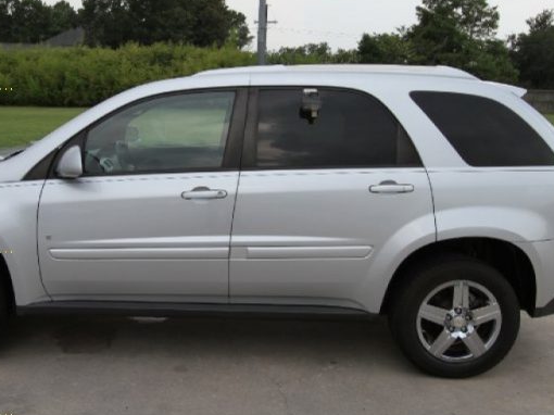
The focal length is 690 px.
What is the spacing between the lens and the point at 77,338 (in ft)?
15.3

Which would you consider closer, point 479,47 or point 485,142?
point 485,142

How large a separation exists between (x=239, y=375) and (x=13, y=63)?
42.7 m

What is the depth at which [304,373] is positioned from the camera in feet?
13.8

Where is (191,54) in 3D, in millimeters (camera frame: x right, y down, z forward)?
(-5574, -9983, 44942)

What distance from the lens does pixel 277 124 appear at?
4106mm

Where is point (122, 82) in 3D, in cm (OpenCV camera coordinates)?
(-963, -781, 4246)

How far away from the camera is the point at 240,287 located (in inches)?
160

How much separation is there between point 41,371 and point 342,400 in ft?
5.86

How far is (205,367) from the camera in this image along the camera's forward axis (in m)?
4.23

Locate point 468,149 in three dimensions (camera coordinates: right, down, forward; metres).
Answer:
(1.10, -0.34, 4.10)

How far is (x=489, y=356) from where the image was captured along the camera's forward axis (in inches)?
164

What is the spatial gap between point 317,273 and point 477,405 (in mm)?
1105

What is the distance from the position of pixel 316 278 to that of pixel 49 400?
1632 mm

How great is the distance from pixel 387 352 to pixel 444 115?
61.7 inches

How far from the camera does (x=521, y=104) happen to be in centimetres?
426

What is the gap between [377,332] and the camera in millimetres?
4992

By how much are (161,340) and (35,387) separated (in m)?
1.00

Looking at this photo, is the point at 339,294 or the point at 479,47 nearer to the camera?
the point at 339,294

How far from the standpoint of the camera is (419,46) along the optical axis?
60.2 m

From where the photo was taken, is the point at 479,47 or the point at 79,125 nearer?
the point at 79,125
